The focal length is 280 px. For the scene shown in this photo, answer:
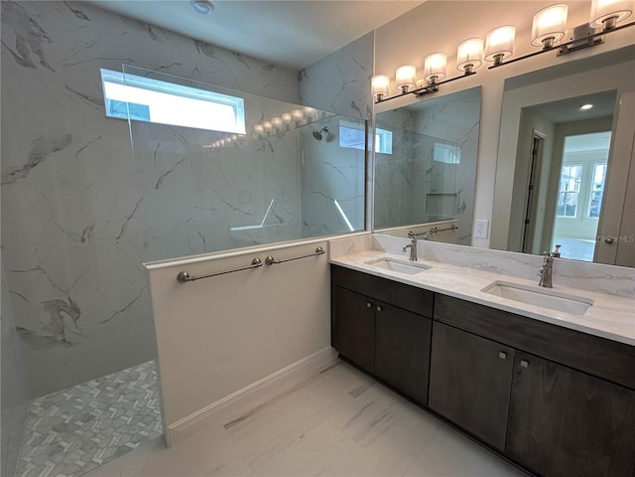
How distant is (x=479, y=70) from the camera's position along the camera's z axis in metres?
1.73

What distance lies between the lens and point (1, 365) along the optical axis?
1391 mm

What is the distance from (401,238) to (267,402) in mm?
1529

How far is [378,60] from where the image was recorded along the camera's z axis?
7.44 ft

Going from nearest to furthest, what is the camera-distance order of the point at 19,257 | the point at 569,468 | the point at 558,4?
the point at 569,468 → the point at 558,4 → the point at 19,257

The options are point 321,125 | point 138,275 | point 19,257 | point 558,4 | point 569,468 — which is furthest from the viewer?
point 321,125

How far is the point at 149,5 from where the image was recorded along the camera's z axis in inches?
72.9

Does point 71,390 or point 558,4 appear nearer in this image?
point 558,4

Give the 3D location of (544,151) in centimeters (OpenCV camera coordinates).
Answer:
(123, -47, 154)

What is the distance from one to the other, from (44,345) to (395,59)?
3.18 meters

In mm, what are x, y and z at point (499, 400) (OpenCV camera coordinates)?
(861, 767, 1346)

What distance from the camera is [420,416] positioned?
5.66 ft

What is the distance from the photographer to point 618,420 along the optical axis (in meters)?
1.03

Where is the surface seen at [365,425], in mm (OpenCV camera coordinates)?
(282, 1098, 1671)

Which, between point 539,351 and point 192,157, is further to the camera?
point 192,157

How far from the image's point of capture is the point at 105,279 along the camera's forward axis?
2074 mm

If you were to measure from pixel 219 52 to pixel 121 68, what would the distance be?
2.60 feet

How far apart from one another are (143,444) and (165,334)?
66 centimetres

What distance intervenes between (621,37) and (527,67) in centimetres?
35

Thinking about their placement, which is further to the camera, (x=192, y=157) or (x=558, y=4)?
(x=192, y=157)

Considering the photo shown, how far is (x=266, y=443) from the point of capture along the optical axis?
1562mm

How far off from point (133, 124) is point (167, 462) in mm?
1880

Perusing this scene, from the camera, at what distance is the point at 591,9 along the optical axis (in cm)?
129
